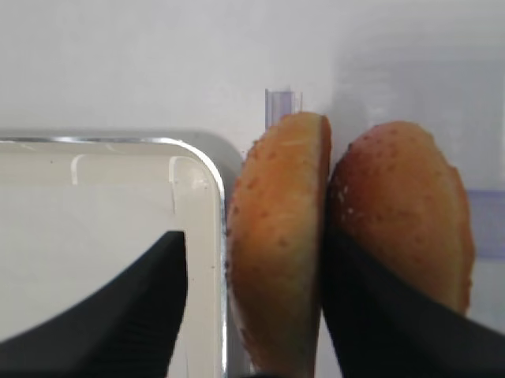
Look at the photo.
I need the distance from the fingertips to the white tray at 76,194.
1: 3.9cm
2: 7.5cm
3: 14.3cm
3
In the gripper's own frame, what is the left/right and up/down move toward the bun at 276,213?
1: right: 0.6cm, then up: 2.3cm
2: right: 0.6cm, then down: 2.3cm
1
